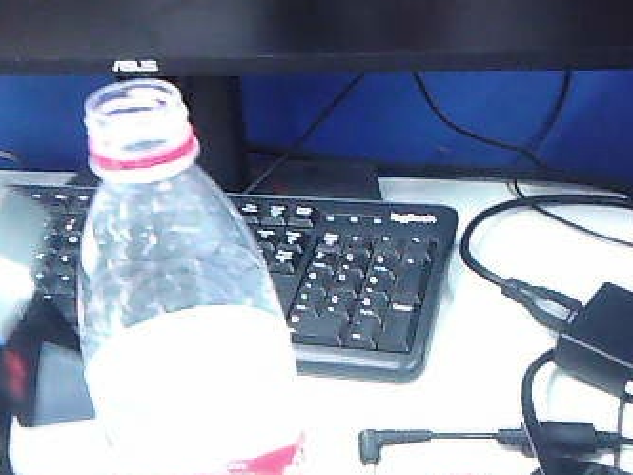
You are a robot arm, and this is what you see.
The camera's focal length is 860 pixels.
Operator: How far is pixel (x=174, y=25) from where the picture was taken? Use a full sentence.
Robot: Pixel (x=174, y=25) is at a depth of 53.2 centimetres.
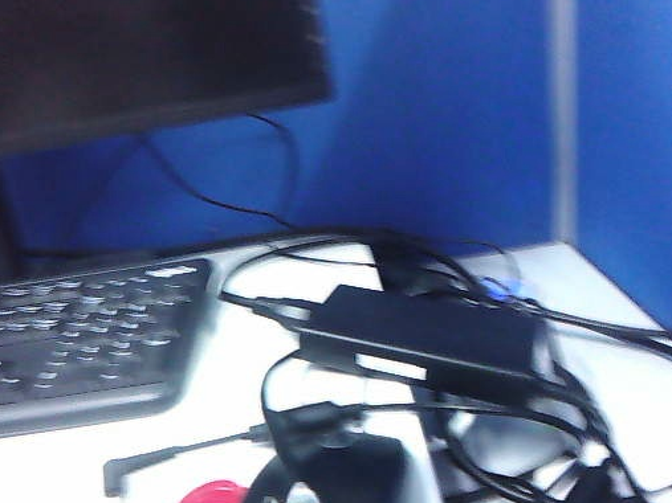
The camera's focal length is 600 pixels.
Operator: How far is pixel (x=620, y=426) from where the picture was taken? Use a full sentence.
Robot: Pixel (x=620, y=426) is at a depth of 35.7 centimetres.
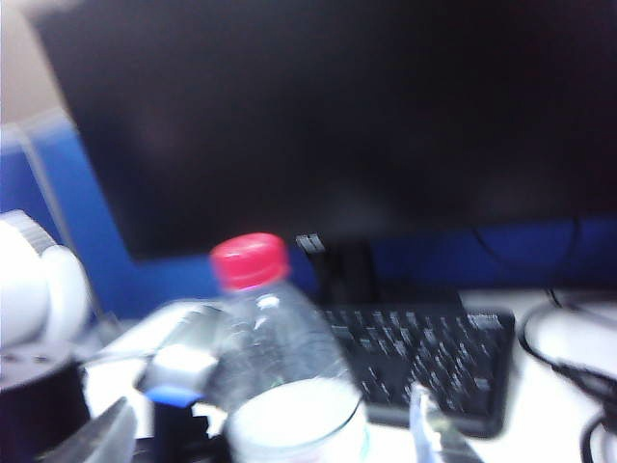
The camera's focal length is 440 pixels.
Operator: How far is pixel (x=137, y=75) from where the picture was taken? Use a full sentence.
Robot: Pixel (x=137, y=75) is at a depth of 50.7 centimetres.
